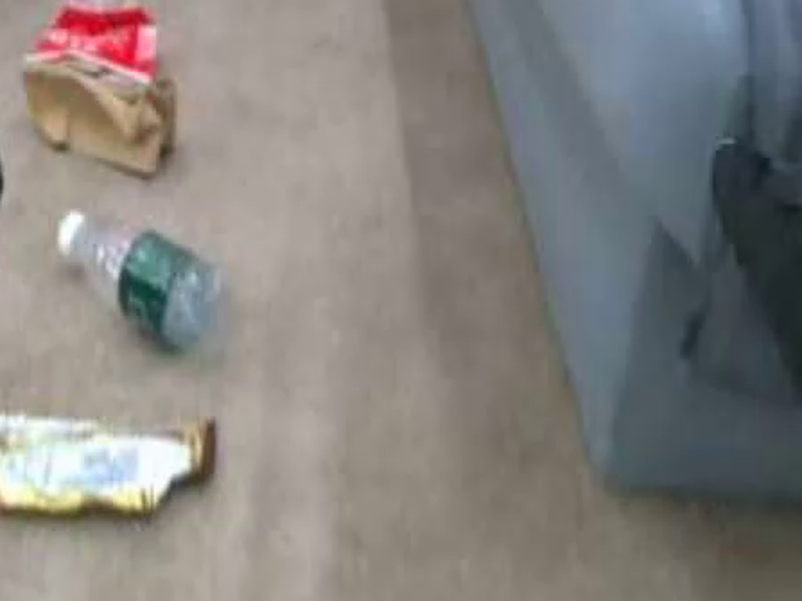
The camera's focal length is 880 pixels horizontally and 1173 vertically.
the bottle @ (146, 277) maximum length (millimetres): 161
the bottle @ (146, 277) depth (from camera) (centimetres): 72.1
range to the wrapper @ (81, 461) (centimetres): 63.9
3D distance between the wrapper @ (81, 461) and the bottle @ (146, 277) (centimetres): 13.0
